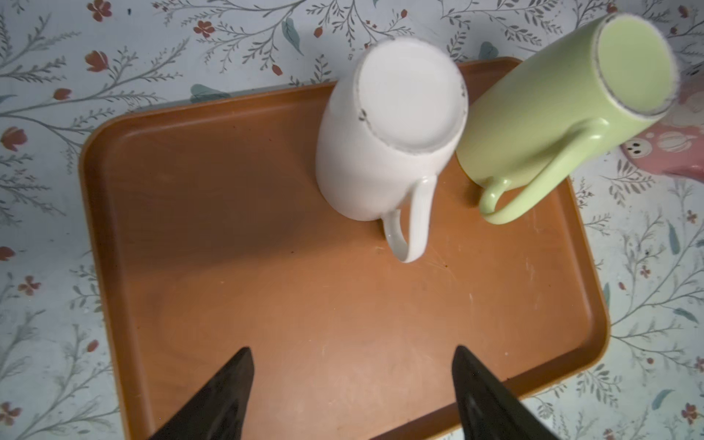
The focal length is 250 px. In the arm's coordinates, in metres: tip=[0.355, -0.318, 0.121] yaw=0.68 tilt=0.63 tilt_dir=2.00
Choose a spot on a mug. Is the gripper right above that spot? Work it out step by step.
Mug: at (595, 87)
Going straight down, the gripper lands at: (329, 308)
Offset right in the image ≈ 0.123 m
Offset up in the image ≈ 0.114 m
Image right, in the arm's axes = (cos(yaw), sin(yaw)) = (cos(0.68), sin(0.68)) = (0.778, 0.629)
Image up, in the arm's axes = (-sin(yaw), cos(yaw)) = (-0.629, 0.778)
Move = offset right × image right + offset up × image up = 0.123 × (0.778, 0.629) + 0.114 × (-0.629, 0.778) = (0.024, 0.166) m
Goal = tip + move = (0.355, -0.318) + (0.024, 0.166) = (0.379, -0.152) m
Length of the move = √(0.024² + 0.166²) = 0.168 m
Lined up (within 0.02 m)? 0.168 ≥ 0.02, so no
